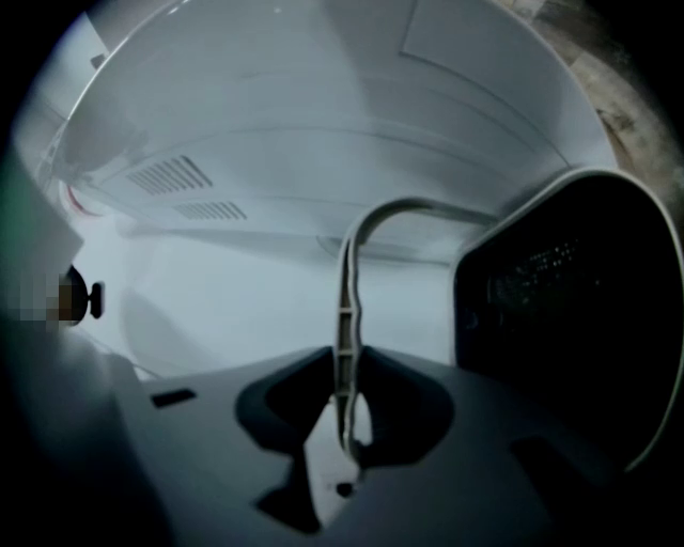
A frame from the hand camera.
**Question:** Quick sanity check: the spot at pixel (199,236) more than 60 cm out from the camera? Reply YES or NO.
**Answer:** NO

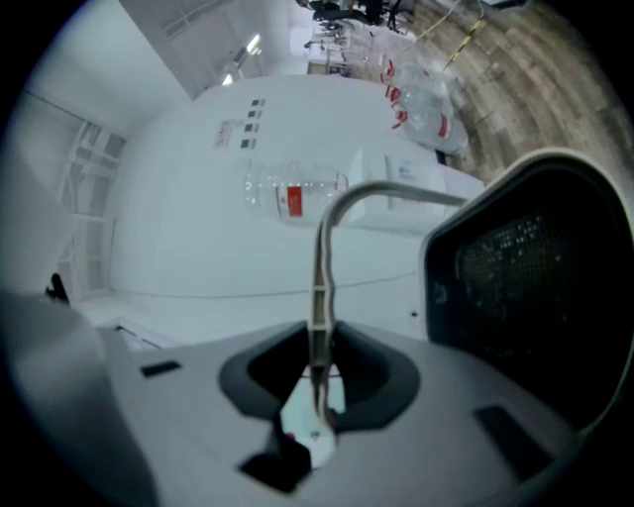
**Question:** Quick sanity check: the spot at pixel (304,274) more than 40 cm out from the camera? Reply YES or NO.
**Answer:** YES

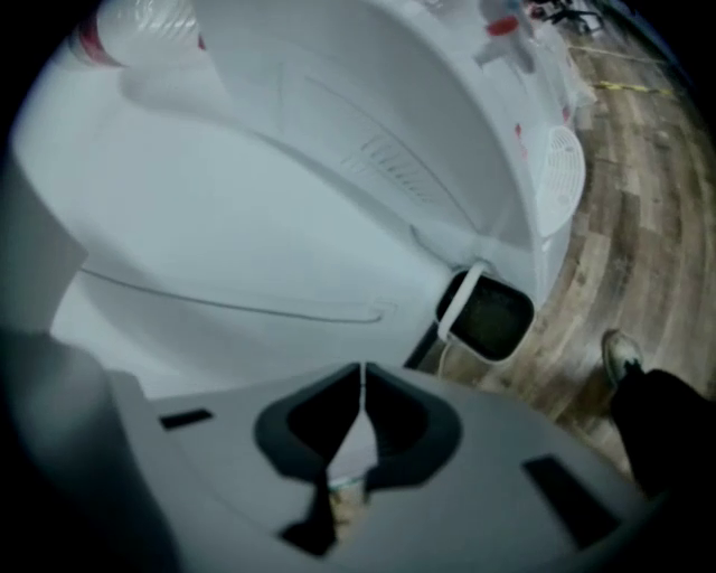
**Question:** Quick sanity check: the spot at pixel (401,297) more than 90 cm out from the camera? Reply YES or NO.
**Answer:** NO

